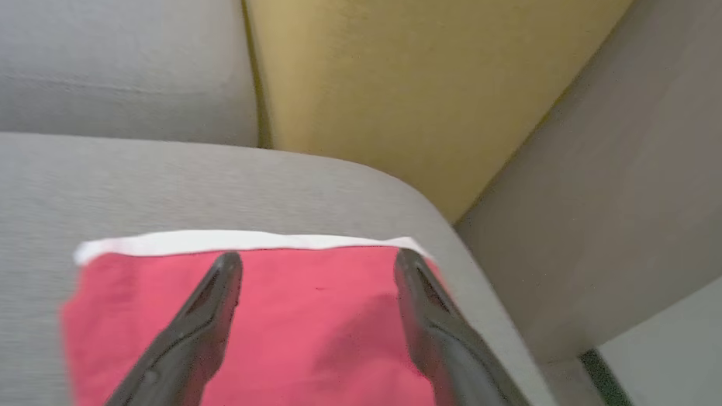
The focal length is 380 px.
When you look at this photo, can you tell me which of the two, the spot at pixel (24, 231) or the spot at pixel (588, 81), is positioned farther away from the camera that took it? Reply in plain English. The spot at pixel (588, 81) is the more distant one.
When you look at this photo, can you tell me which of the two, the spot at pixel (553, 86) or the spot at pixel (151, 123), is positioned farther away from the camera that took it? Reply in plain English. The spot at pixel (553, 86) is the more distant one.
When you look at this photo, can you tell me which of the two, the spot at pixel (33, 14) or the spot at pixel (518, 217), is positioned farther away from the camera that took it? Reply in plain English. The spot at pixel (518, 217) is the more distant one.
Find the real distance, not the image one, between the spot at pixel (588, 81) and the spot at pixel (553, 86). Give it in centimetres. Reply in plain English. Best guess: 6.4 centimetres.
